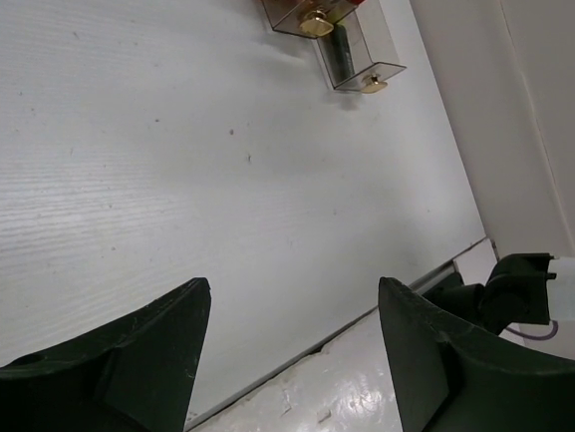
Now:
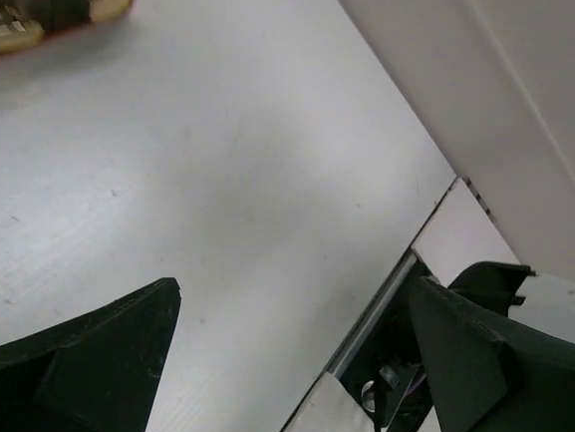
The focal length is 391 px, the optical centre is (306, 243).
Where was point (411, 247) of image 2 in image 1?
[452, 260]
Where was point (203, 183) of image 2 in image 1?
[351, 134]
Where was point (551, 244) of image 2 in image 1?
hidden
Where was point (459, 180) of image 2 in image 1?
[487, 239]
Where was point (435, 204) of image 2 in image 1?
[470, 244]
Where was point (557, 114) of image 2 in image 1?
[574, 206]
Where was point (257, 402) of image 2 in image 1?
[351, 287]
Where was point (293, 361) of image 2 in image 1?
[375, 277]
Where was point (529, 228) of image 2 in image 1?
hidden
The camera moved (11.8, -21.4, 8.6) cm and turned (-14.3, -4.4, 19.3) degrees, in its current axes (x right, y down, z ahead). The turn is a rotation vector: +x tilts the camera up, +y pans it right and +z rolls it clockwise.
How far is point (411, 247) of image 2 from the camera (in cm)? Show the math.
Same point in image 1: (452, 260)
Lens distortion: small
With the camera's turn undone = (452, 260) rotated by (14.3, 4.4, -19.3) degrees = (473, 103)
Shift in y = 103 − 247 = -144 px
Pixels from centre = 103 − 243 = -140 px
Depth = (focal length × move down − pixels from centre × move ahead) / shift = (391 × (-21.4) − (-140) × 8.6) / (-144) = (-8367.4 − (-1204)) / (-144) = -7163.4 / (-144) = 49.7 cm
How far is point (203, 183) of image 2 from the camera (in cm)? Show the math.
Same point in image 1: (351, 134)
Lens distortion: small
With the camera's turn undone = (351, 134) rotated by (14.3, 4.4, -19.3) degrees = (327, 3)
Shift in y = 3 − 183 = -180 px
Pixels from centre = 3 − 243 = -240 px
Depth = (focal length × move down − pixels from centre × move ahead) / shift = (391 × (-21.4) − (-240) × 8.6) / (-180) = (-8367.4 − (-2064)) / (-180) = -6303.4 / (-180) = 35.0 cm
